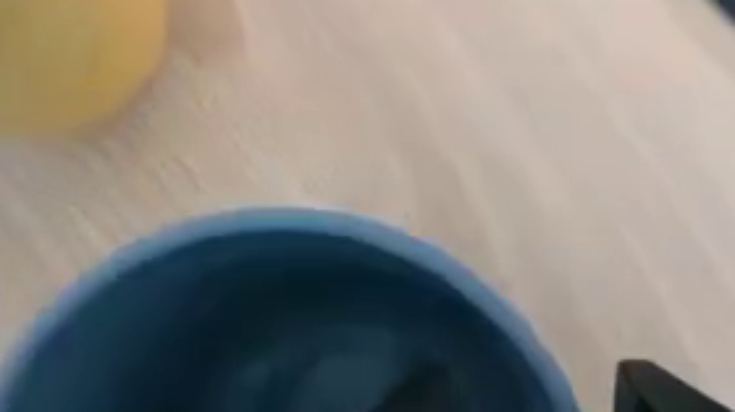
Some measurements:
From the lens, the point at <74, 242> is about 0.210 m away.
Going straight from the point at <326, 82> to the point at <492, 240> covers 0.055 m.
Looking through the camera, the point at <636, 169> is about 0.196 m away.
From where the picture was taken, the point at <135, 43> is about 0.182 m away.
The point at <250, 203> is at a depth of 0.207 m.
